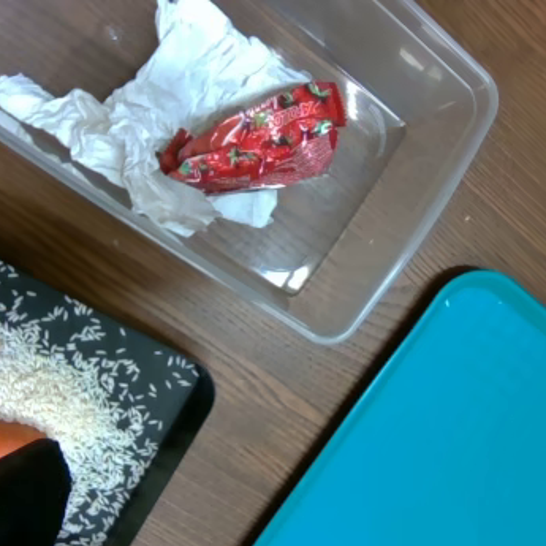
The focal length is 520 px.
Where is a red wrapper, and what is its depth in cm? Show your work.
Pixel: (268, 149)
Opposite edges: (170, 177), (346, 118)
Apparent span = √((346 - 170)² + (177 - 118)²) = 186 px
Physical span ≈ 11.6 cm
Distance = focal length × physical span / apparent span = 520 × 11.6 / 186 = 32.4 cm
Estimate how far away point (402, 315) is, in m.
0.406
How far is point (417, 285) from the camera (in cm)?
40.6
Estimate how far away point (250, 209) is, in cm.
35.9
